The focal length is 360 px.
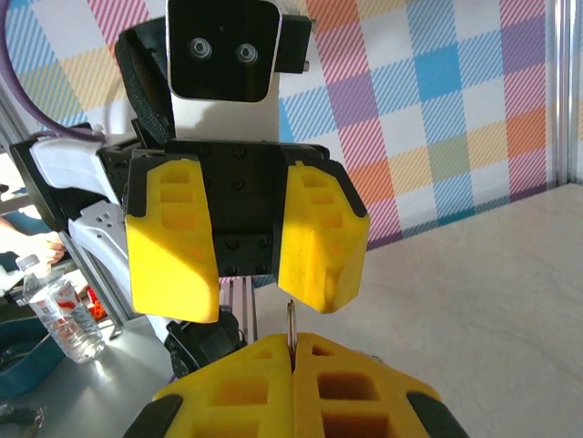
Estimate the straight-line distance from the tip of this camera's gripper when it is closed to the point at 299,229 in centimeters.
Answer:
5.3

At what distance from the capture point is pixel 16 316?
1019 millimetres

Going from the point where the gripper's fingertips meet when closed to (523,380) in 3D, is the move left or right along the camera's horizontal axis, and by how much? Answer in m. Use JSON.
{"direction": "right", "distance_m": 0.266}

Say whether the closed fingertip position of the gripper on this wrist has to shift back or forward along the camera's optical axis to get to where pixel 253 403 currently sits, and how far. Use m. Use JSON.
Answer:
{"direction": "back", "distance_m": 0.019}

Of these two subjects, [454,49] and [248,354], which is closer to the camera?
[248,354]

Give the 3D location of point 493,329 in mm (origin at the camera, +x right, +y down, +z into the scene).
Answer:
(277, 147, 477)

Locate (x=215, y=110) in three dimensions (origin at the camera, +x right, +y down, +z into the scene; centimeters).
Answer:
(-3.2, -4.9, 16.1)

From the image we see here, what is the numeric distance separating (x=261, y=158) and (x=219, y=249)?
4.8cm

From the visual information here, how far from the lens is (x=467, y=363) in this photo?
0.44 meters

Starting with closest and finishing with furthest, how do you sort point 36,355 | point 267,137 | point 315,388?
point 315,388
point 267,137
point 36,355

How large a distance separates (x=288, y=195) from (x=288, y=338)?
72 mm

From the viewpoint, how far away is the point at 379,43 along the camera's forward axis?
2.156ft

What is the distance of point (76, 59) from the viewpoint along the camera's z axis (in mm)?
610

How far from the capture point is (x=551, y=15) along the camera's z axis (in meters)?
0.68

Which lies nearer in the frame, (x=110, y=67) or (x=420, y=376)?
(x=420, y=376)

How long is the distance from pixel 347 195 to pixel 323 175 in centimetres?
1.5

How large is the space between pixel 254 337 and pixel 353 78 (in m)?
0.50

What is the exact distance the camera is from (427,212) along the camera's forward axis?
80.0cm

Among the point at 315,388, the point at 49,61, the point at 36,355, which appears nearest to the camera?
the point at 315,388

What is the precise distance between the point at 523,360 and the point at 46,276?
2.479 ft

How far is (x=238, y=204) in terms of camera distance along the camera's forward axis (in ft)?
0.56

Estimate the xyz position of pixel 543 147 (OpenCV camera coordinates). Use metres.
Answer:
(0.562, -0.160, 0.778)

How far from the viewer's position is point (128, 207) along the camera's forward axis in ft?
0.36

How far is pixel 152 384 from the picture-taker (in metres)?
0.57

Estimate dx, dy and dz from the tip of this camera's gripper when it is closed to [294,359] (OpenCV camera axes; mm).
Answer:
(0, -6, -17)

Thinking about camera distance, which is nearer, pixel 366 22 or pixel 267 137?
pixel 267 137

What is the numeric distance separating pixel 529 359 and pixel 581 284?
0.17 m
